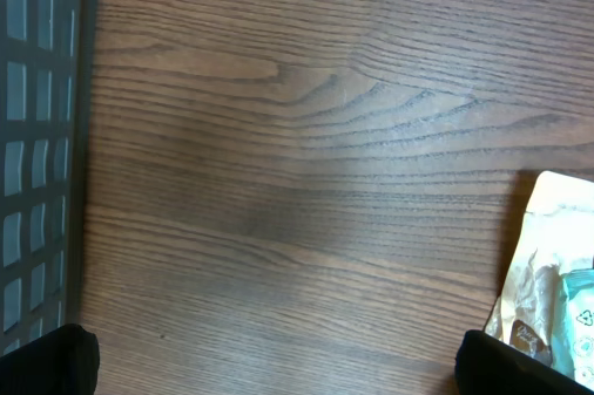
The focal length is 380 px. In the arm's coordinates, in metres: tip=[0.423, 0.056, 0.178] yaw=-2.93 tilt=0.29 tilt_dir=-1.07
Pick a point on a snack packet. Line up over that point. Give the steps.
Snack packet: at (585, 222)
Going straight down, the gripper lands at: (292, 213)
Error right in the picture ≈ 0.187 m
Error up in the picture ≈ 0.003 m
Picture right, in the arm's axes = (cos(yaw), sin(yaw)) = (cos(-2.93), sin(-2.93)) = (-0.978, -0.210)
Picture up, in the arm's axes = (-sin(yaw), cos(yaw)) = (0.210, -0.978)
Move = error right * picture right + error up * picture up = 0.187 * (-0.978, -0.210) + 0.003 * (0.210, -0.978) = (-0.182, -0.042) m
Goal = tip + move = (0.423, 0.056) + (-0.182, -0.042) = (0.241, 0.014) m
Length of the move = sqrt((-0.182)^2 + (-0.042)^2) = 0.187 m
Lined up already (within 0.02 m)? 0.187 >= 0.02, so no
